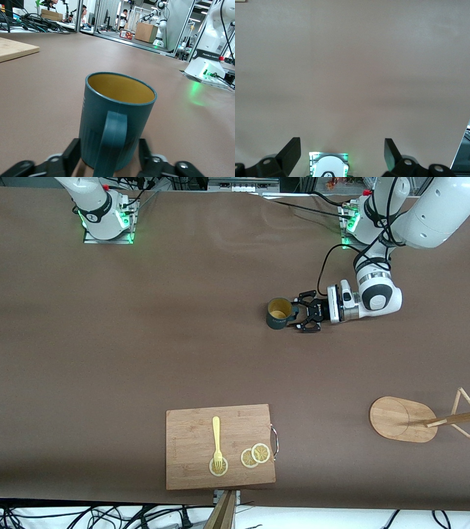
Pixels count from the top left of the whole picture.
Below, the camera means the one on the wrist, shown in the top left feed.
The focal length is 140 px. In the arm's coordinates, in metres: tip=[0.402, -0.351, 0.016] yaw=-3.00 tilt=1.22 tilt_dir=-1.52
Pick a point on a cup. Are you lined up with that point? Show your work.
Cup: pixel (118, 106)
Spot straight below the gripper: (105, 160)
Error right in the image ≈ -0.004 m
Error up in the image ≈ -0.017 m (as if seen from straight overhead; perspective puts the point's pixel above the landing spot)
Image right, in the arm's axes = (cos(yaw), sin(yaw)) = (cos(-3.00), sin(-3.00)) = (-0.990, -0.141)
Image up, in the arm's axes = (-sin(yaw), cos(yaw)) = (0.141, -0.990)
Move = error right * image right + error up * image up = -0.004 * (-0.990, -0.141) + (-0.017) * (0.141, -0.990) = (0.002, 0.017) m
New position = tip + move = (0.402, -0.351) + (0.002, 0.017) = (0.404, -0.334) m
Length of the move = sqrt(0.002^2 + 0.017^2) = 0.017 m
Lined up (within 0.02 m)? 0.017 < 0.02, so yes
